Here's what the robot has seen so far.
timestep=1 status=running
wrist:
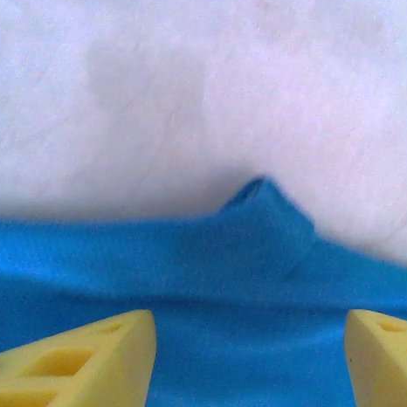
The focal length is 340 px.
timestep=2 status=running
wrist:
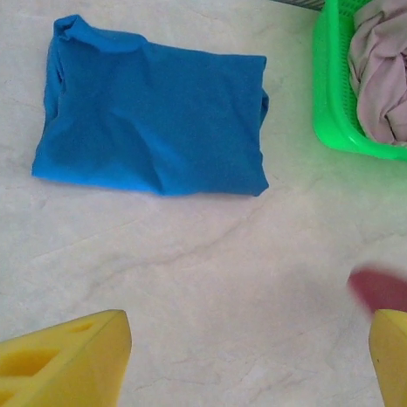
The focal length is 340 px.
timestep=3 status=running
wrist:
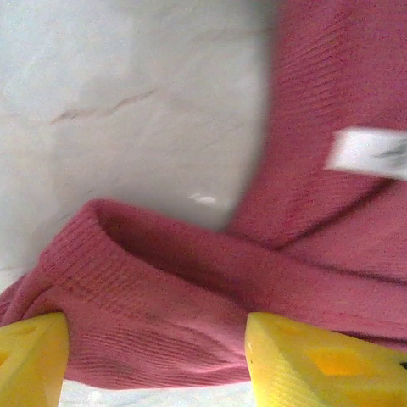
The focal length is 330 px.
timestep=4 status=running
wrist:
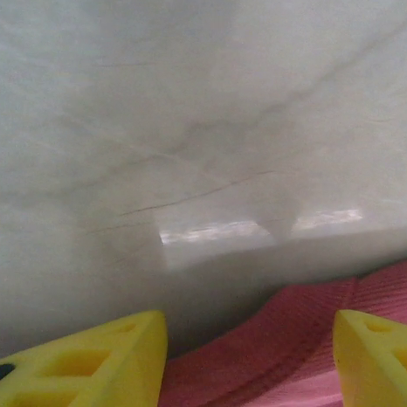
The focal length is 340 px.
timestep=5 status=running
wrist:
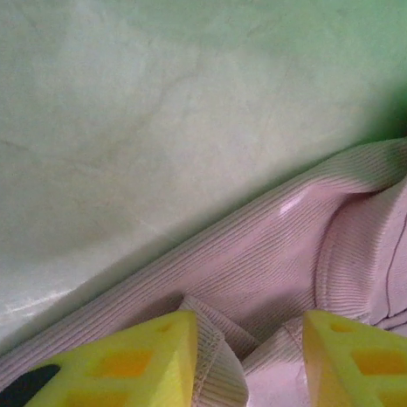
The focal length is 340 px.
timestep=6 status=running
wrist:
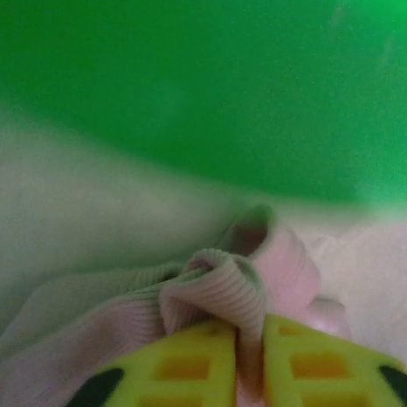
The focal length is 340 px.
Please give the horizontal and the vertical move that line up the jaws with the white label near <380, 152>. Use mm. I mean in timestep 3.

Right: 58 millimeters, up: 47 millimeters

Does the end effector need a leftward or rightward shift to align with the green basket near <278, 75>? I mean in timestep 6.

Right

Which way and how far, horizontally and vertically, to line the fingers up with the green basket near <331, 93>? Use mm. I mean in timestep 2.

Right: 93 millimeters, up: 11 millimeters

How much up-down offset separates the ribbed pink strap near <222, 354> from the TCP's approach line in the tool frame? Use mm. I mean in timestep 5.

Down: 13 millimeters

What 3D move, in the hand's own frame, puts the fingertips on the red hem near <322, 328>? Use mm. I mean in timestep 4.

Right: 22 millimeters, down: 8 millimeters, forward: 7 millimeters

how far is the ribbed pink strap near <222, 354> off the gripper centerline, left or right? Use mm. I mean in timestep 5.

Left: 8 millimeters

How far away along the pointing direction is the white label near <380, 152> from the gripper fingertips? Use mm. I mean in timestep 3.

15 millimeters

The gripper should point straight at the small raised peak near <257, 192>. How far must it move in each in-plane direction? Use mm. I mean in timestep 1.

Right: 2 millimeters, up: 26 millimeters

